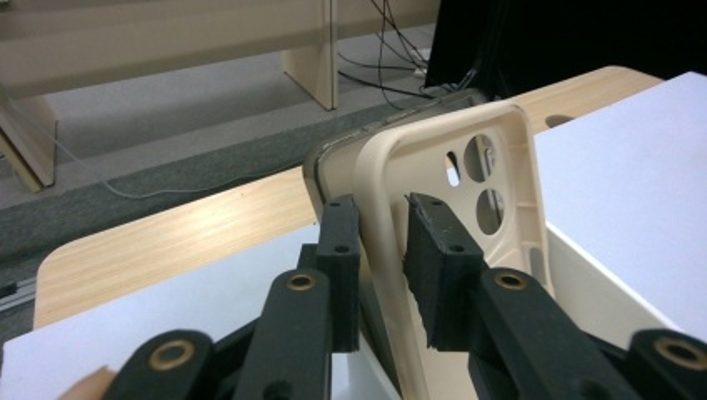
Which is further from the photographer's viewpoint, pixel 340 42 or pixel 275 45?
pixel 340 42

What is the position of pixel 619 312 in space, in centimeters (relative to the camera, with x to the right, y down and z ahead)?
(9.3, 3.9, 12.6)

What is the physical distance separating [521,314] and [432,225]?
3.0 cm

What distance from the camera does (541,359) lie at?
5.2 centimetres

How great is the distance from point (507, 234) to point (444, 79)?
1529 millimetres

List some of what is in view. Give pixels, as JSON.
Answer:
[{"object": "beige phone case", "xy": [451, 167]}]

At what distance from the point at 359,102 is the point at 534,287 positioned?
1853 millimetres

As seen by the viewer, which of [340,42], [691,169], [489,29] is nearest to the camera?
[691,169]

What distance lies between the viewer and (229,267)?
0.258m

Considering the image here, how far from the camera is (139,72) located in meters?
1.315

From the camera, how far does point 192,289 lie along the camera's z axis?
24.3cm

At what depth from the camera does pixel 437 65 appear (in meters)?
1.504

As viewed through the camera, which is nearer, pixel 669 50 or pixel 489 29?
pixel 669 50

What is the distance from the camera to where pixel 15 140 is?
126.1 cm

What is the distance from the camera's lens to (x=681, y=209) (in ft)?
1.007

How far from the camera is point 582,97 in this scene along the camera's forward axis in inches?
19.61

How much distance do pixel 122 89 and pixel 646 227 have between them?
2.351 m

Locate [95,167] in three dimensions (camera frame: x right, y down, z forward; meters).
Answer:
(-1.048, -0.134, 1.461)
